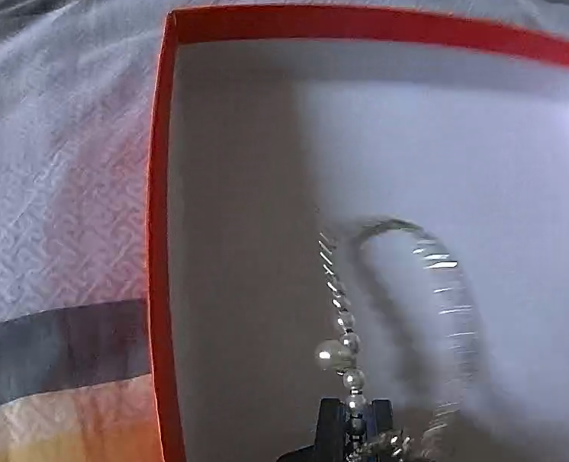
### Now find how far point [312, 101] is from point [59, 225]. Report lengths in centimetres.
Approx. 10.8 cm

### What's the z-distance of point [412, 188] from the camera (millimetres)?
Approx. 171 mm

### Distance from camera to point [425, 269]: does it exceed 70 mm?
Yes

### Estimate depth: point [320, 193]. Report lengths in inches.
Approx. 6.5 in

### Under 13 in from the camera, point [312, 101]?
Yes

